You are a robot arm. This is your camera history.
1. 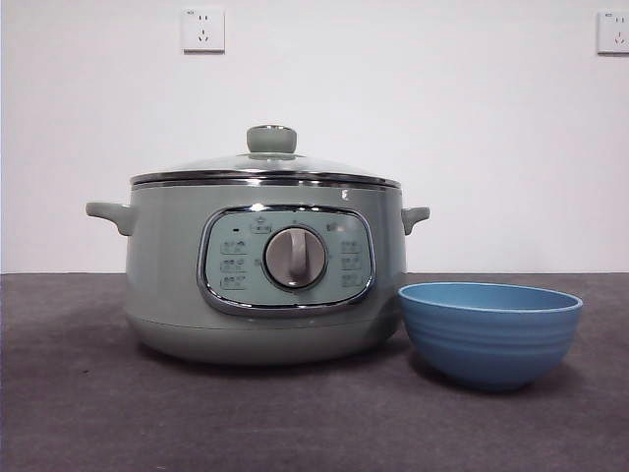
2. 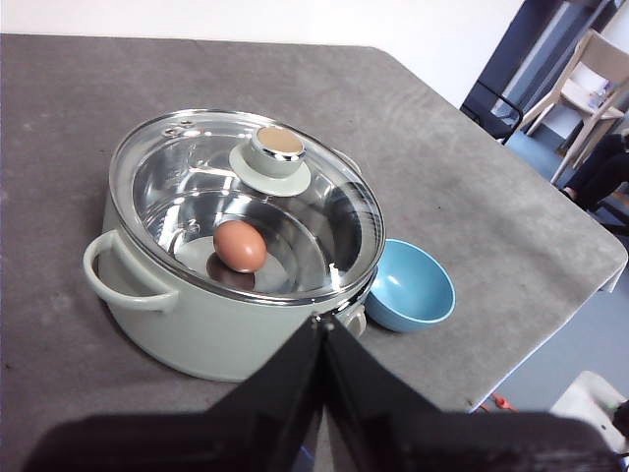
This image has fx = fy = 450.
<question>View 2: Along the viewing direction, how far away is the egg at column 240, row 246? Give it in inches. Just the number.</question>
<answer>16.4</answer>
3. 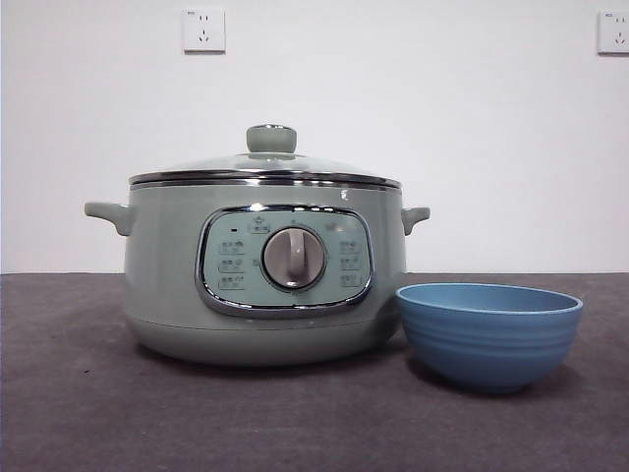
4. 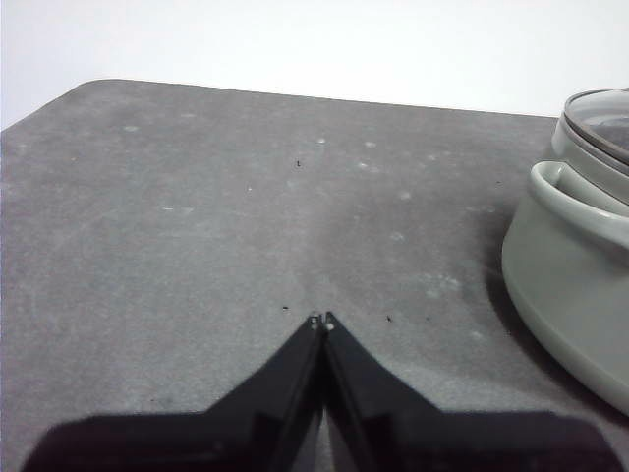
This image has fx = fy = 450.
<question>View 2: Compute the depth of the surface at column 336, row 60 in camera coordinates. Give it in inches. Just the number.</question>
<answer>40.6</answer>
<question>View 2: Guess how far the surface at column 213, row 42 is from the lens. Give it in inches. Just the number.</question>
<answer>35.0</answer>
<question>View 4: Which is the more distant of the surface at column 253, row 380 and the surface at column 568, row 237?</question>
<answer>surface at column 568, row 237</answer>
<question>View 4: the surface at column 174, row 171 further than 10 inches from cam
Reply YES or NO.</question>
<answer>YES</answer>
